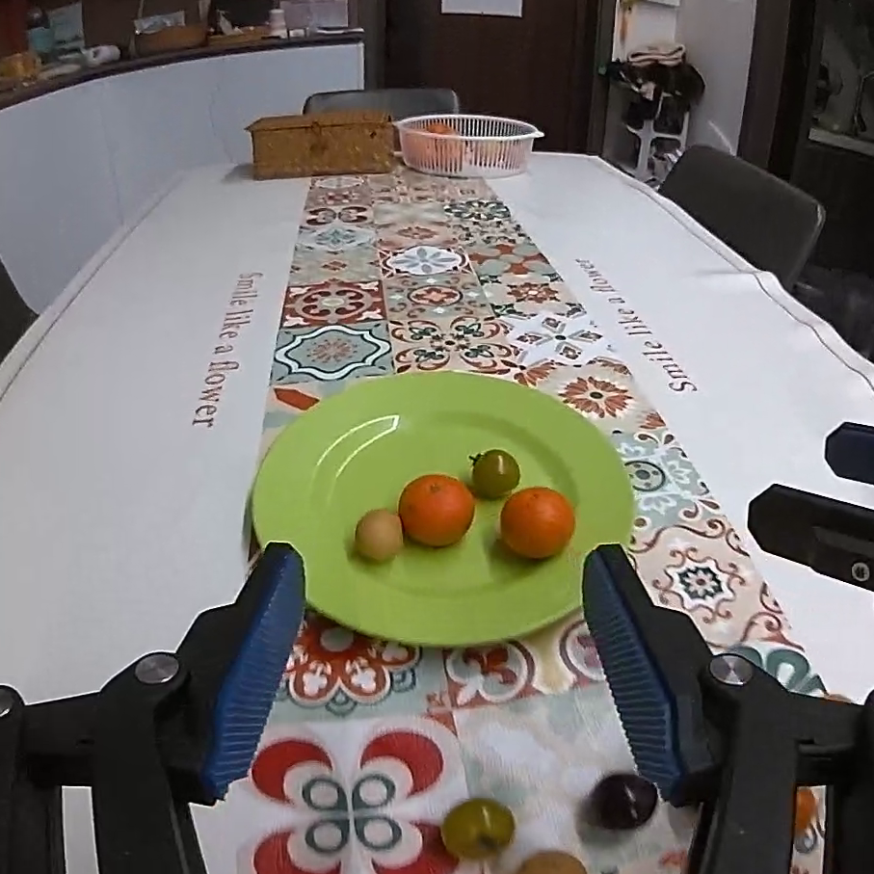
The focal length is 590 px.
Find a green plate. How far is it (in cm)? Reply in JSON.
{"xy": [412, 598], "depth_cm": 28.0}
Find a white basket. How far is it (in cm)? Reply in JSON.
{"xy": [467, 144], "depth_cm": 93.3}
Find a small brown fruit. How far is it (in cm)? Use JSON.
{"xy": [379, 536], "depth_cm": 29.5}
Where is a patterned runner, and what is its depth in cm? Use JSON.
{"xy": [422, 290], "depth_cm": 58.6}
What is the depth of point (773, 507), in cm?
13.4
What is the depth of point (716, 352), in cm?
50.9
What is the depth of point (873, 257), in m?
2.00
